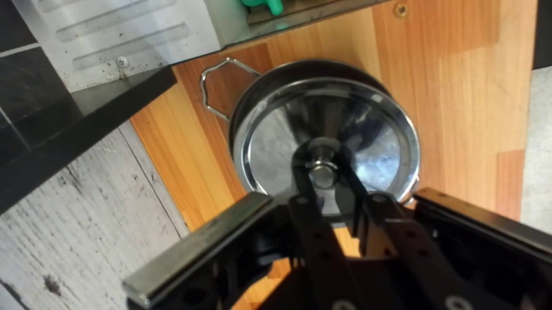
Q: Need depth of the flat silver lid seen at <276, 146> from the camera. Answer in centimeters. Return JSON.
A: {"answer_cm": 17.1}
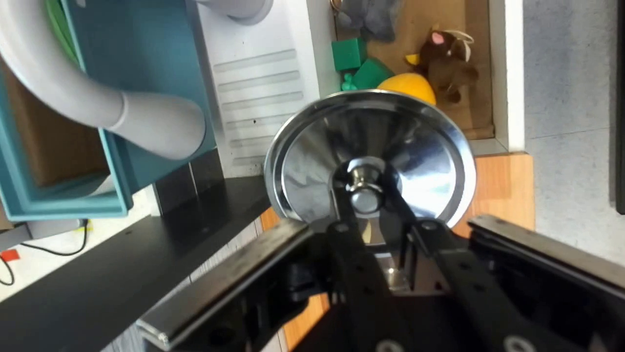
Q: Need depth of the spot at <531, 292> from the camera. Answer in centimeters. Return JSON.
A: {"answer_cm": 10.6}
